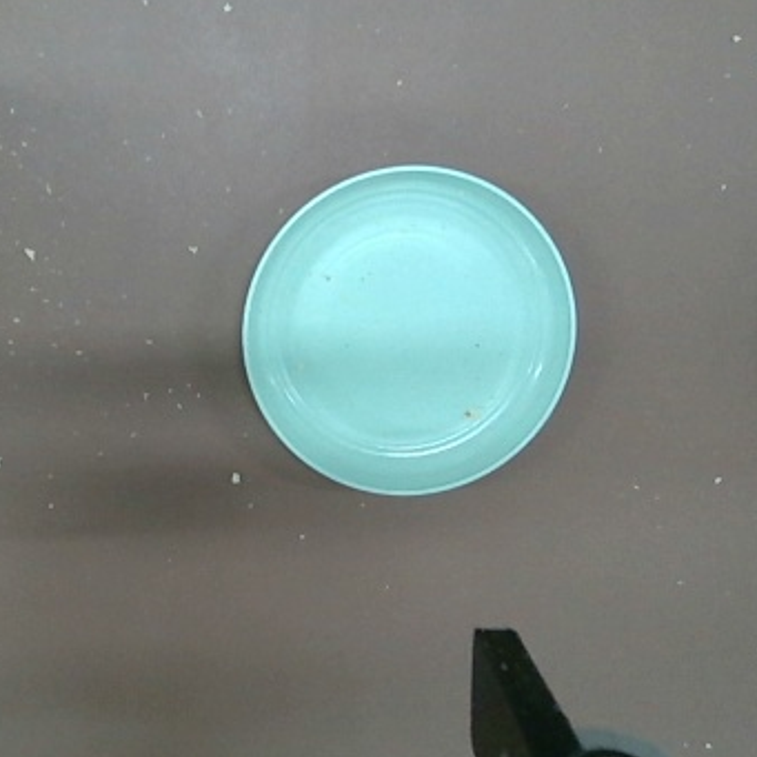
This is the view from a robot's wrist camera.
Which side of the fingers is the pale green plate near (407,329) on, and how far over in centimeters?
9.0 cm right

wrist view, fingers at the pale green plate, up or down?
Up

tcp to the pale green plate along the approach axis, how far
Answer in centimeters.
36.7 cm

